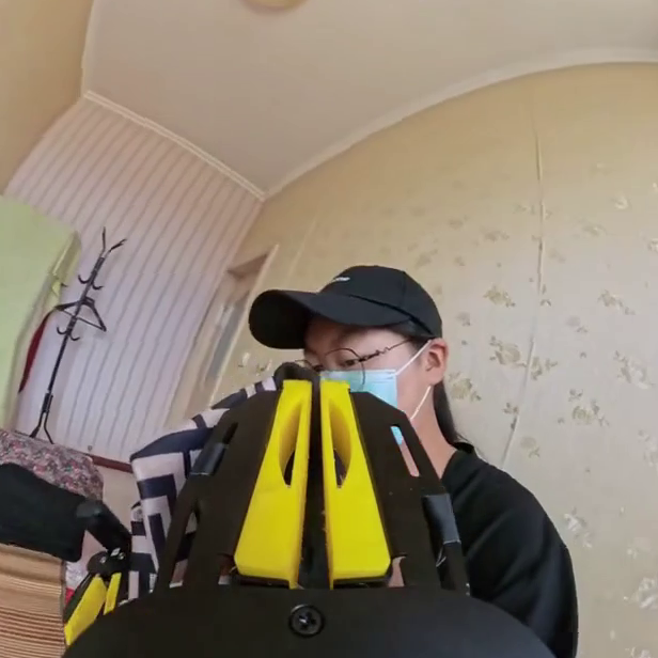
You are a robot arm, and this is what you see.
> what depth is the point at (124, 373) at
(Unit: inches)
approx. 99 in
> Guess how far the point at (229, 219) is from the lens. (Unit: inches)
approx. 124 in
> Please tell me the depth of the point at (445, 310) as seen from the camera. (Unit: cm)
approx. 99 cm
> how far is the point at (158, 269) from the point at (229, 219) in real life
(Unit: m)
approx. 0.94 m
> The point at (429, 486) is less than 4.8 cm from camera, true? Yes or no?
no
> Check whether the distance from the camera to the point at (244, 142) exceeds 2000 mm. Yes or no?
yes
